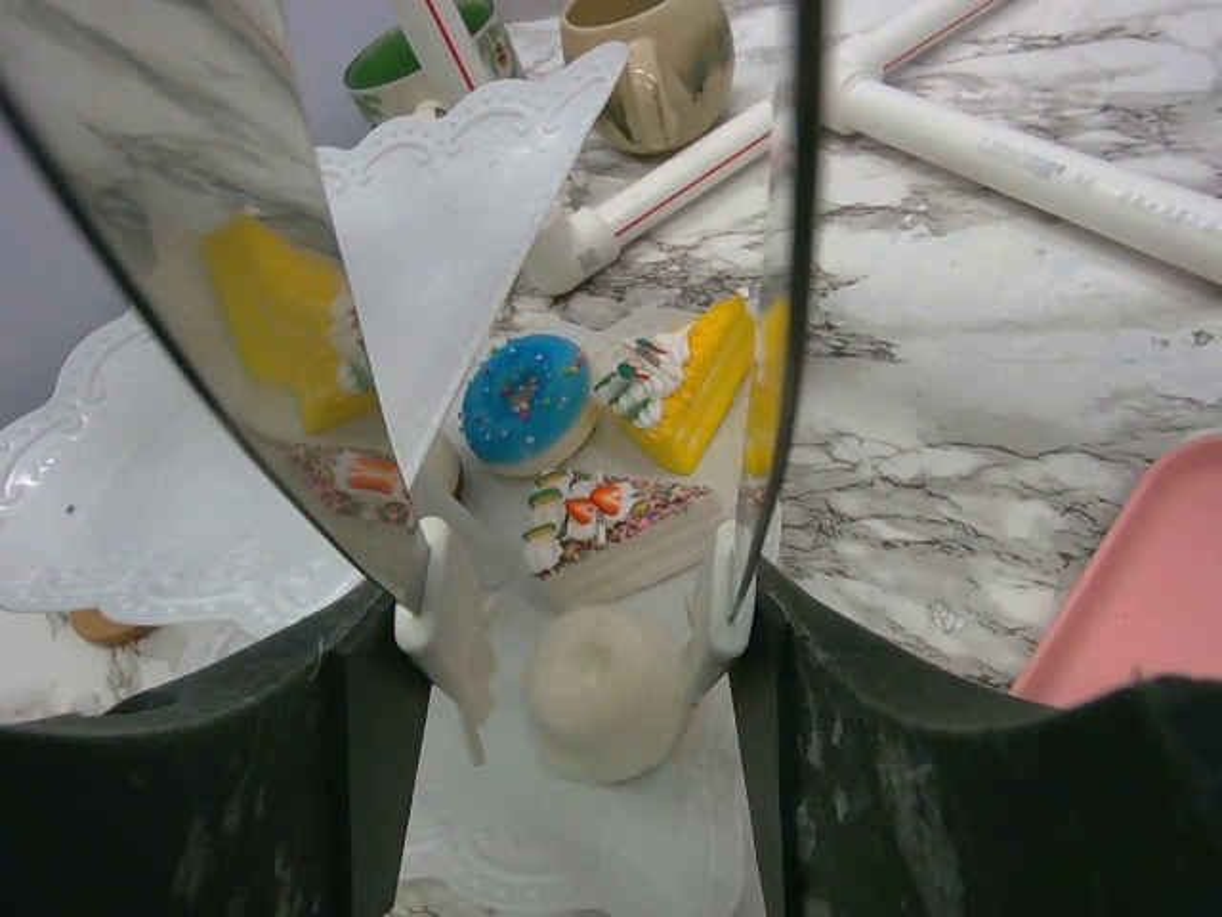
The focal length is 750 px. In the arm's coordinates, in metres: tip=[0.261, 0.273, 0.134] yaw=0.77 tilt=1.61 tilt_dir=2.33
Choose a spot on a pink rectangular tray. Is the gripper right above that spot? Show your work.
Pink rectangular tray: at (1138, 619)
Where the gripper would land: (729, 773)
Gap right in the picture ≈ 0.127 m
Gap up in the picture ≈ 0.026 m
Picture right, in the arm's axes = (cos(yaw), sin(yaw)) = (cos(0.77), sin(0.77)) = (0.718, 0.696)
Picture up, in the arm's axes = (-sin(yaw), cos(yaw)) = (-0.696, 0.718)
Move = gap right × picture right + gap up × picture up = 0.127 × (0.718, 0.696) + 0.026 × (-0.696, 0.718) = (0.073, 0.107) m
New position = tip + move = (0.261, 0.273) + (0.073, 0.107) = (0.334, 0.380) m
Distance to move = √(0.073² + 0.107²) = 0.130 m
Lined up (within 0.02 m)? 0.130 ≥ 0.02, so no
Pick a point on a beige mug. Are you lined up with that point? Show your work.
Beige mug: at (673, 90)
Where the gripper would land: (729, 773)
Gap right in the picture ≈ 0.023 m (measured in the arm's xy plane; from this camera angle, the point appears left of the landing spot)
Gap up in the picture ≈ 0.357 m
Picture right, in the arm's axes = (cos(yaw), sin(yaw)) = (cos(0.77), sin(0.77)) = (0.718, 0.696)
Picture up, in the arm's axes = (-sin(yaw), cos(yaw)) = (-0.696, 0.718)
Move = gap right × picture right + gap up × picture up = 0.023 × (0.718, 0.696) + 0.357 × (-0.696, 0.718) = (-0.232, 0.272) m
New position = tip + move = (0.261, 0.273) + (-0.232, 0.272) = (0.029, 0.545) m
Distance to move = √((-0.232)² + 0.272²) = 0.358 m
Lined up (within 0.02 m)? 0.358 ≥ 0.02, so no
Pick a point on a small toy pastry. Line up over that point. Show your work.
Small toy pastry: at (527, 415)
Where the gripper would land: (729, 773)
Gap right in the picture ≈ -0.061 m
Gap up in the picture ≈ 0.143 m
Picture right, in the arm's axes = (cos(yaw), sin(yaw)) = (cos(0.77), sin(0.77)) = (0.718, 0.696)
Picture up, in the arm's axes = (-sin(yaw), cos(yaw)) = (-0.696, 0.718)
Move = gap right × picture right + gap up × picture up = -0.061 × (0.718, 0.696) + 0.143 × (-0.696, 0.718) = (-0.143, 0.060) m
New position = tip + move = (0.261, 0.273) + (-0.143, 0.060) = (0.118, 0.333) m
Distance to move = √((-0.143)² + 0.060²) = 0.155 m
Lined up before moving (within 0.02 m)? 0.155 ≥ 0.02, so no
